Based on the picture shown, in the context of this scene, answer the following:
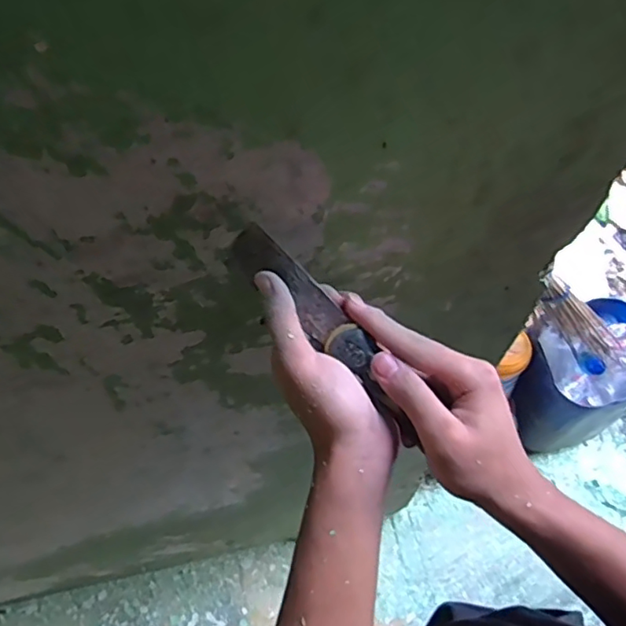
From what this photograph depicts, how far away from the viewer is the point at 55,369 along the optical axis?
46.0 cm

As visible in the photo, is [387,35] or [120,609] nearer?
[387,35]

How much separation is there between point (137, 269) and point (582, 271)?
68.65 inches

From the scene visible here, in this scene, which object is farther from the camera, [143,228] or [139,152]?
[143,228]

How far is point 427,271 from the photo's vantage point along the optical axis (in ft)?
1.47

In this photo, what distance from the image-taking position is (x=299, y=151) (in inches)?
12.21

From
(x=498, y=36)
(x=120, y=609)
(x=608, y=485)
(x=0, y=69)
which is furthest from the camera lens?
(x=608, y=485)

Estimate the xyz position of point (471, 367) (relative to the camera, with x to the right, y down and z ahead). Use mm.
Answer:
(97, 34, 345)

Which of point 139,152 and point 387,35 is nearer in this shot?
point 387,35

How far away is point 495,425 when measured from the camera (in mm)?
337

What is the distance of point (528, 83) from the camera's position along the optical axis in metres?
0.30

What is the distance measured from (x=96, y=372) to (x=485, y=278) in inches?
13.26

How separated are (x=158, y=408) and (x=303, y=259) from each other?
25.7 cm

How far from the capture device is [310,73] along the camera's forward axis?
267 millimetres

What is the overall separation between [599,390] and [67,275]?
1.29m

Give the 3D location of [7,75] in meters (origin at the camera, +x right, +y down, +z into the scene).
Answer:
(-0.126, -0.098, 0.243)

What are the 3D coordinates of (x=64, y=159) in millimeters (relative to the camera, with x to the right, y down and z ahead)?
(-121, -75, 284)

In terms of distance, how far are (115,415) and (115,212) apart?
11.74 inches

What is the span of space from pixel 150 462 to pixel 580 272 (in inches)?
61.55

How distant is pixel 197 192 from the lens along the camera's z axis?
32.3 cm

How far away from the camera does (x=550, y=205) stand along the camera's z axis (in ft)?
1.33

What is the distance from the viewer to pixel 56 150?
280mm

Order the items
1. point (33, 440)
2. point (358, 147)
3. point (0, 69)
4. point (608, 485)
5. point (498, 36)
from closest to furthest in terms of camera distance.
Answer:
point (0, 69)
point (498, 36)
point (358, 147)
point (33, 440)
point (608, 485)
